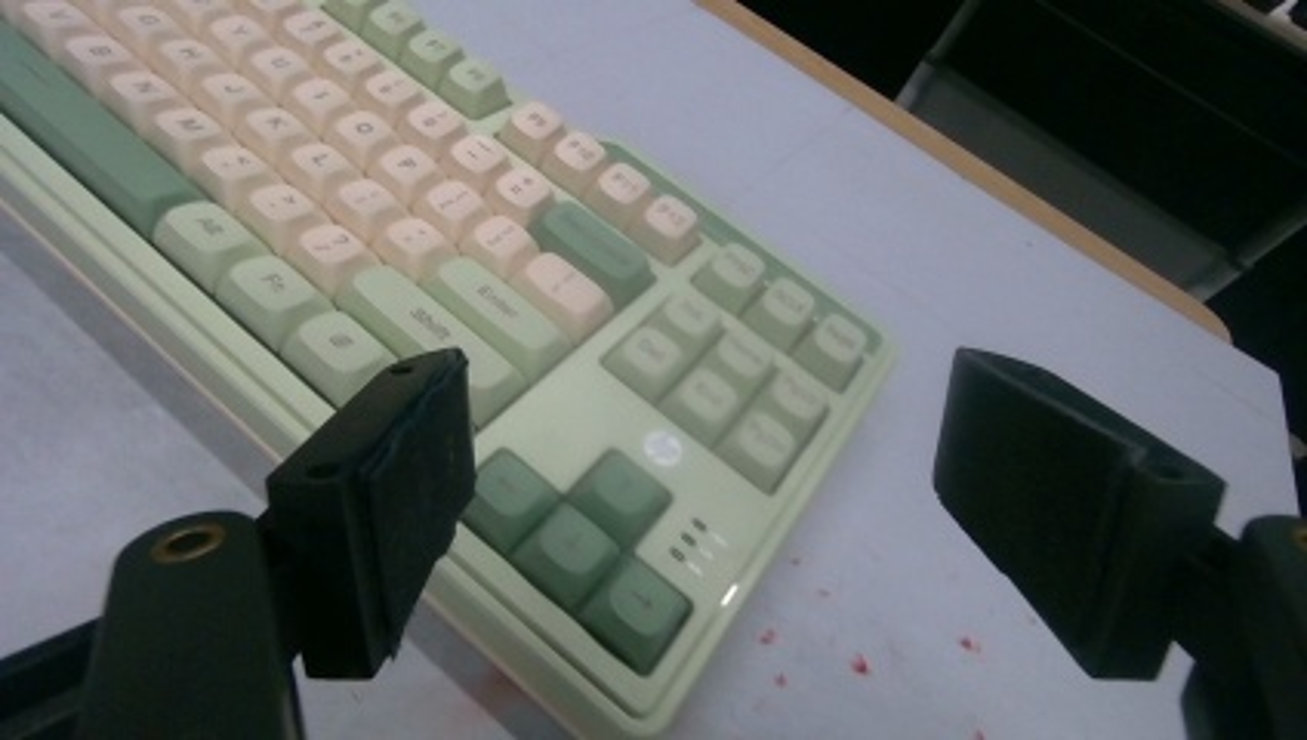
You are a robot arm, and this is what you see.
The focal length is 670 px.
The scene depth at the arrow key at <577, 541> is 0.144 meters.
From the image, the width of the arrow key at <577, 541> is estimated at 0.016 meters.
